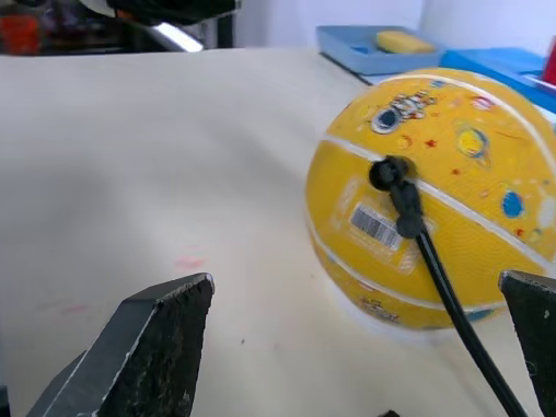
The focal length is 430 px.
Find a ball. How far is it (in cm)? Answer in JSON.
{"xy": [484, 150], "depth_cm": 22.3}
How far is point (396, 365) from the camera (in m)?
0.30
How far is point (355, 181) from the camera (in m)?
0.24
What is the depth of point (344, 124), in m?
0.26
